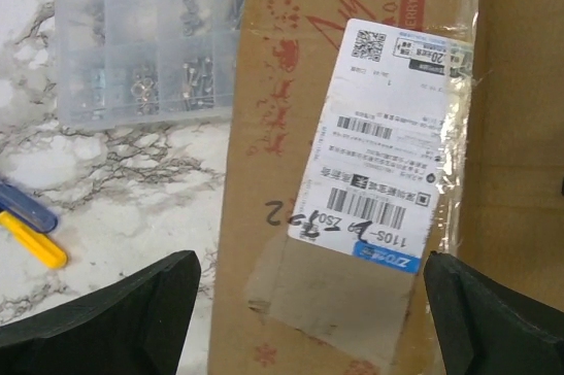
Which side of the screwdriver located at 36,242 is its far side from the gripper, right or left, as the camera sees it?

left

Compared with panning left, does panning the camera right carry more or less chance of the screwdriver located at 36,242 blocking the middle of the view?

less

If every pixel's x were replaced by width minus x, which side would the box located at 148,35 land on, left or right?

right

